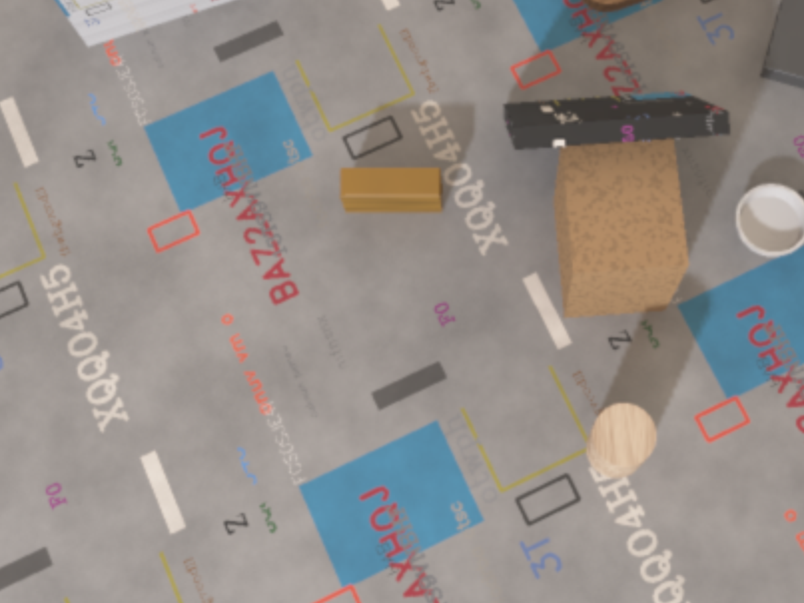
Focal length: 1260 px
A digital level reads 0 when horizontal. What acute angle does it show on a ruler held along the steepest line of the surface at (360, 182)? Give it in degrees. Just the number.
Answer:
0
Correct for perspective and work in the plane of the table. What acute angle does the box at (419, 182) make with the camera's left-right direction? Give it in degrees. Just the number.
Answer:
1
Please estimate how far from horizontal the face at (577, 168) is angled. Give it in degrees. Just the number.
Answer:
0
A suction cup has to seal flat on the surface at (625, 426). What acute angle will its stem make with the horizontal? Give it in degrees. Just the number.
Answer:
90
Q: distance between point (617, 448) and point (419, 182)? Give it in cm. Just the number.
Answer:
23.2
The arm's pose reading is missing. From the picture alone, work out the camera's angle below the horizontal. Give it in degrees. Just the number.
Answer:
75
